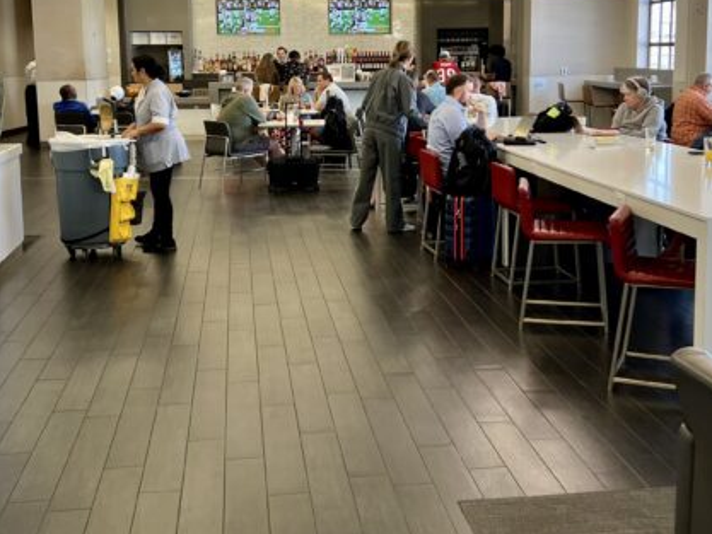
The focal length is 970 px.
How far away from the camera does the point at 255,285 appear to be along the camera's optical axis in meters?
6.50

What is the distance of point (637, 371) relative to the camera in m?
4.70

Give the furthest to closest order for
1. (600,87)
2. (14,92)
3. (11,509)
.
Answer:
1. (14,92)
2. (600,87)
3. (11,509)

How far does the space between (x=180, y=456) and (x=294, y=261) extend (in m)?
3.48

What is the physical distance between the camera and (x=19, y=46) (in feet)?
67.1

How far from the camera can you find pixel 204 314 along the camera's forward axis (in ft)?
19.1

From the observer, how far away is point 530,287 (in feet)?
20.6

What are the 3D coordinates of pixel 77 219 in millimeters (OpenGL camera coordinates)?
(-2080, 363, -7326)

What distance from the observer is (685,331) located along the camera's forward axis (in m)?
5.31

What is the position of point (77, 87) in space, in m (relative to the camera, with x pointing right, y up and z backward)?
(-4.53, 2.92, -15.79)

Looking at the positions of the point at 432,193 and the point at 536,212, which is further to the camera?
the point at 432,193

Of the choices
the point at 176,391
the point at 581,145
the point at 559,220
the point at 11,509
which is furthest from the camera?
the point at 581,145

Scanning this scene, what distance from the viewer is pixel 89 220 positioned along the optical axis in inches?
289

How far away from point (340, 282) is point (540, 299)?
1.38m

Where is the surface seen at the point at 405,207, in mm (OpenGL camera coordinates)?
(484, 586, -9466)

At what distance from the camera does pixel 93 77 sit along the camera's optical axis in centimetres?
1609

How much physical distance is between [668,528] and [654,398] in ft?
4.16

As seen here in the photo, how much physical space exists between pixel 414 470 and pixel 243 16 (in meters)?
17.1

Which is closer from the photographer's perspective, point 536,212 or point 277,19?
point 536,212

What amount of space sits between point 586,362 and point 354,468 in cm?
168

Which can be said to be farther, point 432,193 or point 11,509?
point 432,193

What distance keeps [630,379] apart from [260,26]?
53.7 feet

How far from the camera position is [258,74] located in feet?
46.5
